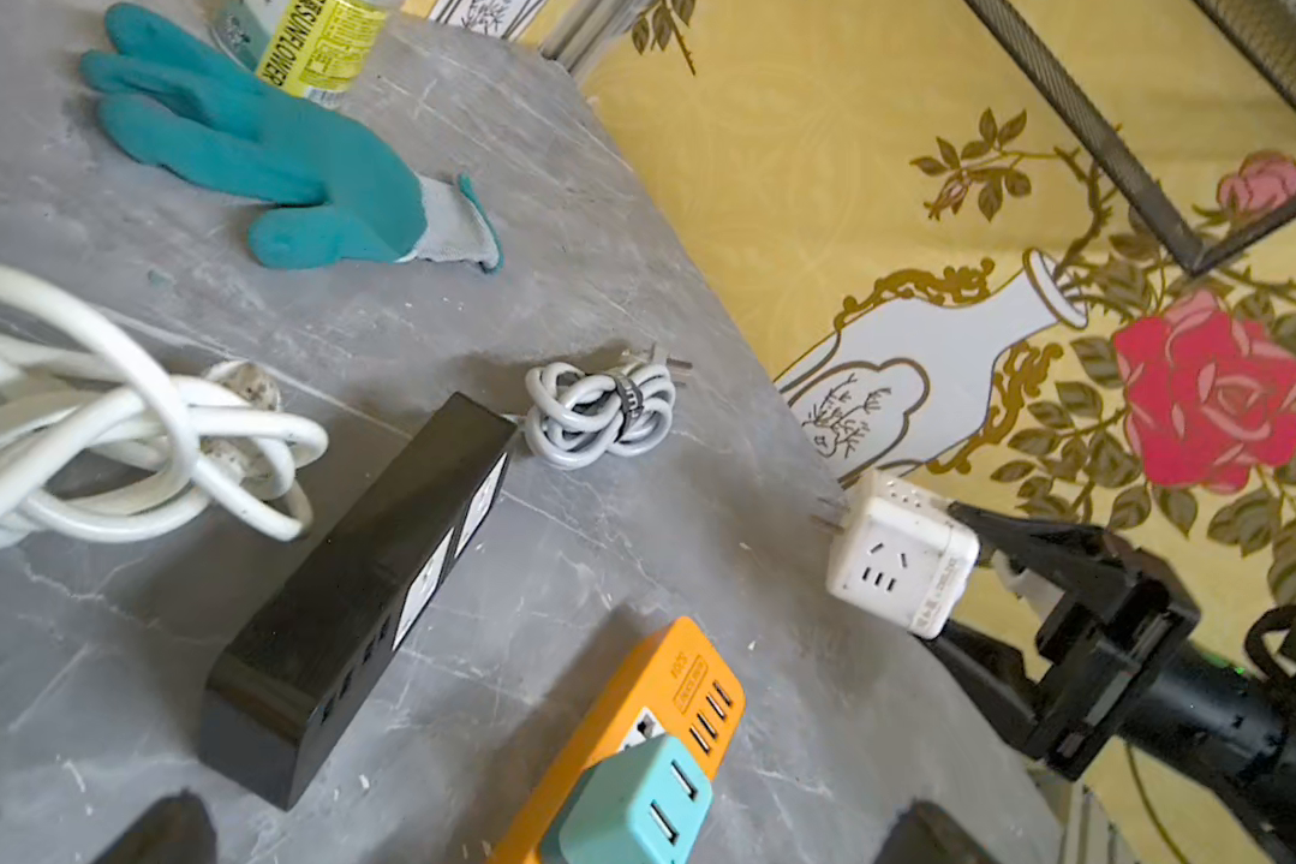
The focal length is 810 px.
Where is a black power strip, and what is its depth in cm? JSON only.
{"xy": [291, 683], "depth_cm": 22.0}
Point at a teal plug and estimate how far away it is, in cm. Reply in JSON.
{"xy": [619, 838], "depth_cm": 24.2}
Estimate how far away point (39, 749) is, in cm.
22.0
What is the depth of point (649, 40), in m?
0.768
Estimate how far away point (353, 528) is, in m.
0.266
